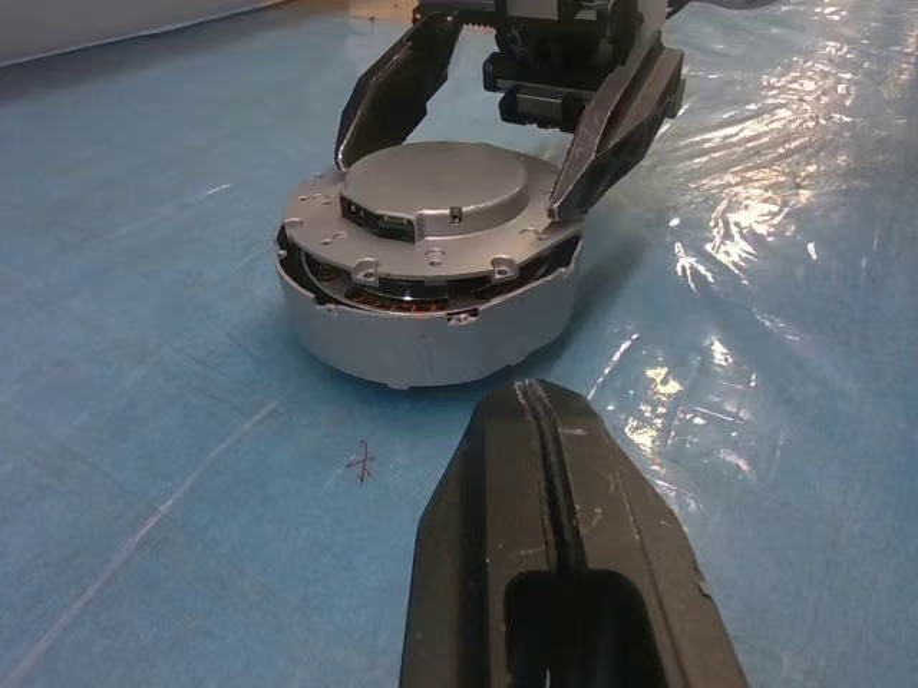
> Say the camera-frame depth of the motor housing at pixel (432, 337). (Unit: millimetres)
149 mm
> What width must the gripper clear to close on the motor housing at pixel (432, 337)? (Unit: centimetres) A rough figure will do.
9 cm
